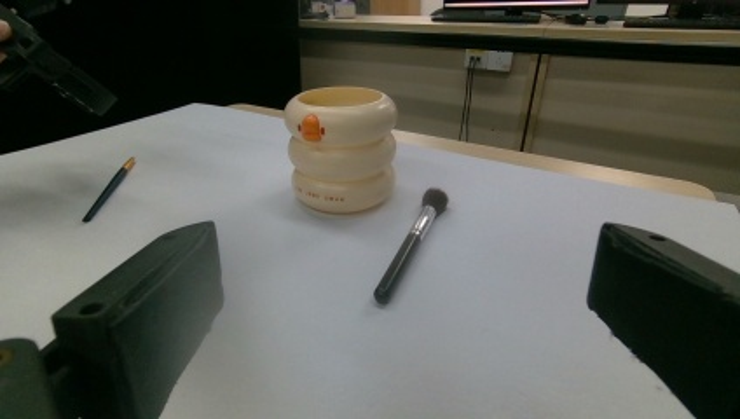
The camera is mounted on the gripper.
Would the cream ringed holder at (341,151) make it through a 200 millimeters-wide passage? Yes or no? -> Yes.
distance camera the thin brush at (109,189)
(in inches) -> 15.6 inches.
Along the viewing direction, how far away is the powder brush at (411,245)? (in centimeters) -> 29.6 centimeters.
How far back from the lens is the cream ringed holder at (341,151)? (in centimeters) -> 32.2 centimeters.
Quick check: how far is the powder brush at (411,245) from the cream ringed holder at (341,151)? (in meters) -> 0.099 meters.
